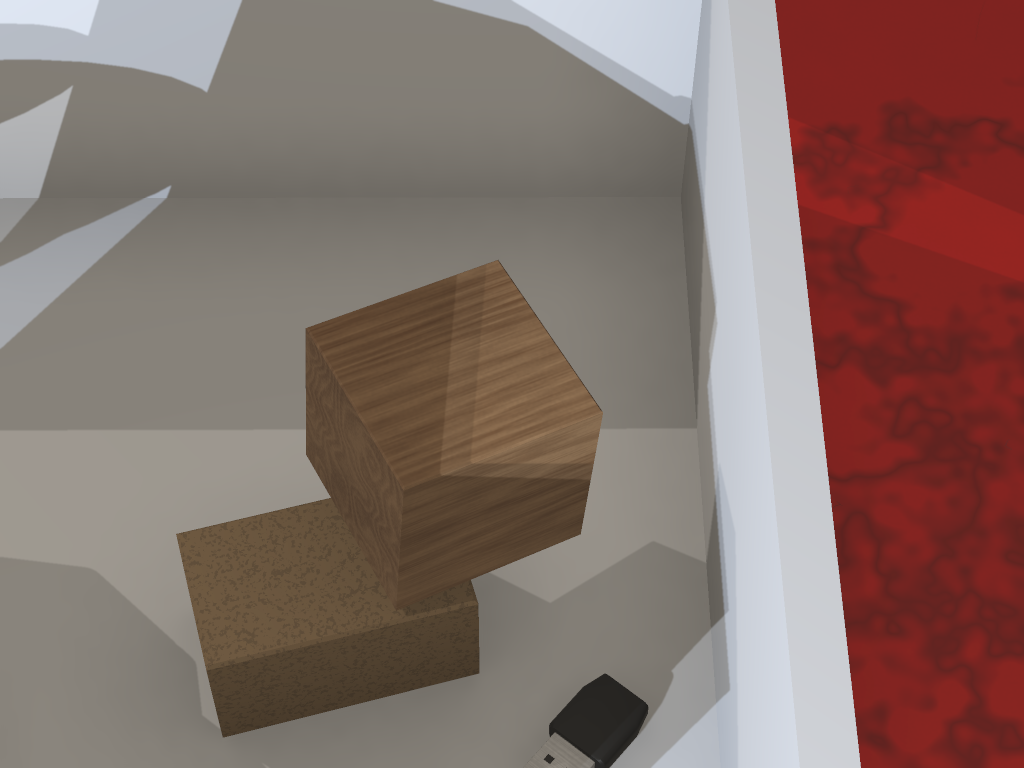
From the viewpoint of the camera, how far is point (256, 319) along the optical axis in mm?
560

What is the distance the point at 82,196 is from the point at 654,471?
0.181 metres

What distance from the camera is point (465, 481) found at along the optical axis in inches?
17.27

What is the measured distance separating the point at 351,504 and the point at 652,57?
15.1 centimetres

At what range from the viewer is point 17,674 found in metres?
0.498

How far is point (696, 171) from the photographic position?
0.540 metres

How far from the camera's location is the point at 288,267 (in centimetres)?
57.1

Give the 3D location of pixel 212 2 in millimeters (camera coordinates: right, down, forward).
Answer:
(-75, -96, 524)

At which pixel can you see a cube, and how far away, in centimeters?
(449, 431), 43.9 centimeters

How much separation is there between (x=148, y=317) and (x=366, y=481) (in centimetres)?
13.3

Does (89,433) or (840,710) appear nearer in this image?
(840,710)

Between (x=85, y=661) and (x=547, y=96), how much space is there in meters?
0.188

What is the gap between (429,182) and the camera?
0.580 meters

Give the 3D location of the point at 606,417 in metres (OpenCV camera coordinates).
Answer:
(0.025, 0.009, 0.542)

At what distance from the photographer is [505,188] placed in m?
0.582

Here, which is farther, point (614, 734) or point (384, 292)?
point (384, 292)

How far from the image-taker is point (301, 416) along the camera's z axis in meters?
0.542

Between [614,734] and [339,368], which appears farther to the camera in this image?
[614,734]
